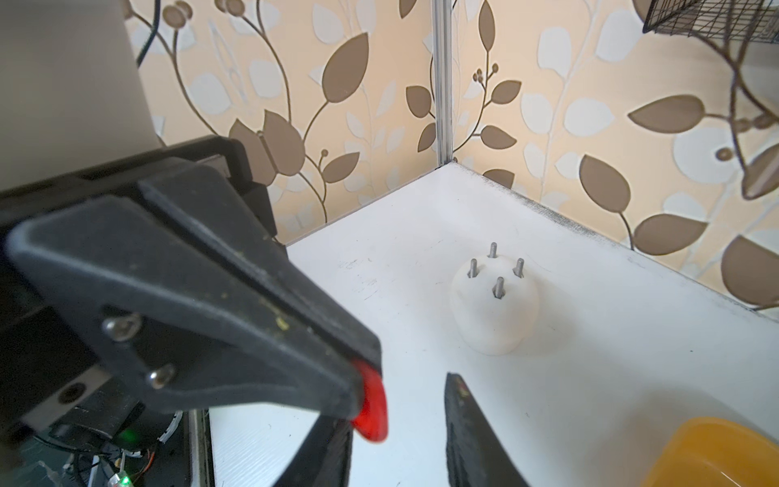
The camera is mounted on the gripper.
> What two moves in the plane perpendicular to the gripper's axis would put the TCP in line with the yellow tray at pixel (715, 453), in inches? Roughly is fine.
right 13, then down 9
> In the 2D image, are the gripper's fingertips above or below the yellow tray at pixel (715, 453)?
above
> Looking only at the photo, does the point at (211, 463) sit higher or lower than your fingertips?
lower
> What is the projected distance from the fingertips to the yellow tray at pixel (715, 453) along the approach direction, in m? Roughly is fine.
0.10
